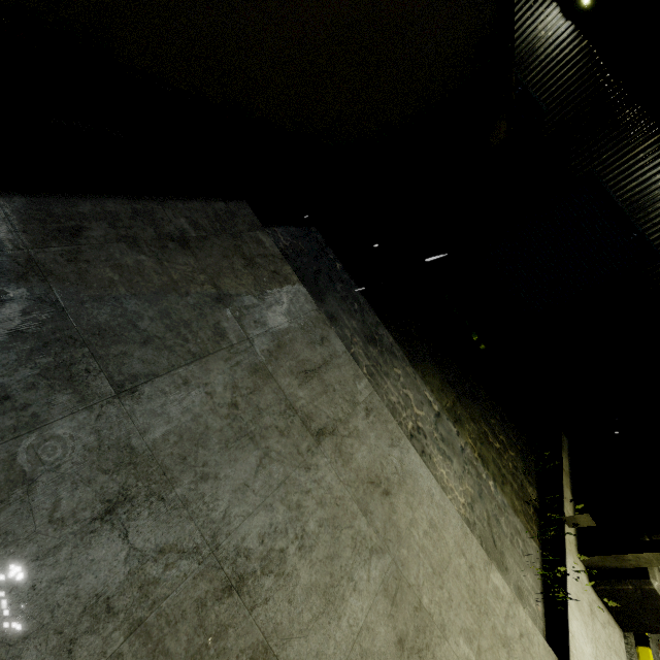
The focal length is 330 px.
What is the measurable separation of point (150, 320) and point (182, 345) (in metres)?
0.32

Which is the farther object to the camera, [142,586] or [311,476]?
[311,476]

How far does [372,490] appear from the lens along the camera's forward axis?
11.0 ft

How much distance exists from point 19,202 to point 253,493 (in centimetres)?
285

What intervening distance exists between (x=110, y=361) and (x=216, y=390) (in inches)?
31.2

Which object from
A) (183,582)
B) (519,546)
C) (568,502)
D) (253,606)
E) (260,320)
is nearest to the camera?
(183,582)

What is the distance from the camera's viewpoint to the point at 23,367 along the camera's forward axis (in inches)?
80.3

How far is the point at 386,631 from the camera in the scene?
2.70m

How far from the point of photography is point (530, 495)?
7059 millimetres

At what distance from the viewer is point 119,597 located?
1.82m

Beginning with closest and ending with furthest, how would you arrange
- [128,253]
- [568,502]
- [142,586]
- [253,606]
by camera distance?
[142,586] → [253,606] → [128,253] → [568,502]

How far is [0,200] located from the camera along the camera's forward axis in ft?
7.98

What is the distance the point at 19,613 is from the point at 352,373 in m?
3.15

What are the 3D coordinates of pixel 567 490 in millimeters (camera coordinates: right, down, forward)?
(5186, 3498, 7199)

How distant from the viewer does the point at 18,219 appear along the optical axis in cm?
245

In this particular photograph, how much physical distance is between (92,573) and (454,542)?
3500 millimetres

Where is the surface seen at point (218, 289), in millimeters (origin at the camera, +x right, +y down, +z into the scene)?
(-1136, -413, 3350)

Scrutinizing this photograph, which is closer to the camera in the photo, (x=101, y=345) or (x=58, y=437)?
(x=58, y=437)

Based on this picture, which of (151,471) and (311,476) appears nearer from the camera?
(151,471)

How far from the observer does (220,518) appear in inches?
91.7

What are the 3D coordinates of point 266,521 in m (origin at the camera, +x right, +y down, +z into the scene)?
(-0.49, 1.46, 2.53)

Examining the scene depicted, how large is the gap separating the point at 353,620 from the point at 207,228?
390cm

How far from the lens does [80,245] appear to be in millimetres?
2654
